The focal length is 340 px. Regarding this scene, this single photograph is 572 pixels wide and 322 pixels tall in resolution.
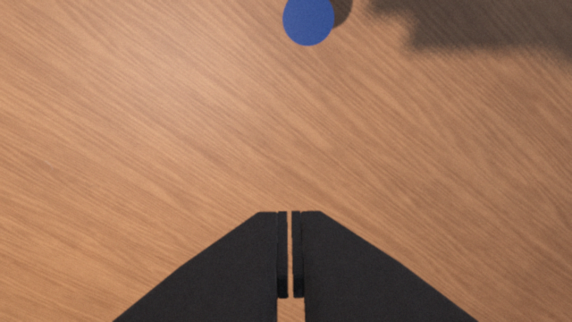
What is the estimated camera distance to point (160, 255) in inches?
13.11

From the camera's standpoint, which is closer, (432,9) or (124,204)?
(432,9)

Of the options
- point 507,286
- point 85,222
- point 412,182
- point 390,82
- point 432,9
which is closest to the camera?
point 432,9

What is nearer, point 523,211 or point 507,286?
point 523,211

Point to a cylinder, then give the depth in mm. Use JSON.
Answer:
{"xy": [307, 21], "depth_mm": 204}

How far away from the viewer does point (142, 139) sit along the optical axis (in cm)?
27.6

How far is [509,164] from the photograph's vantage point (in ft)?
0.920

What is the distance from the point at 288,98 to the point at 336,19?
65 mm

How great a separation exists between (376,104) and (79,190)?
0.263 metres

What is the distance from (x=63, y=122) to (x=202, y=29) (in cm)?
13.8

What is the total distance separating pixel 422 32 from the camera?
235 mm

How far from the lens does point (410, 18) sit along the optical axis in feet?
0.758

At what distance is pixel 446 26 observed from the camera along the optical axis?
0.233 meters

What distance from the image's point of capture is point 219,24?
0.771ft

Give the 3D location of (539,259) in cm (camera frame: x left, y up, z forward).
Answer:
(-24.4, -9.5, 32.7)

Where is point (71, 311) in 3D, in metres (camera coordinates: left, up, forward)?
(0.236, -0.165, 0.373)

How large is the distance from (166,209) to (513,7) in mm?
309

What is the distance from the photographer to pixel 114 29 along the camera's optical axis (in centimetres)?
23.8
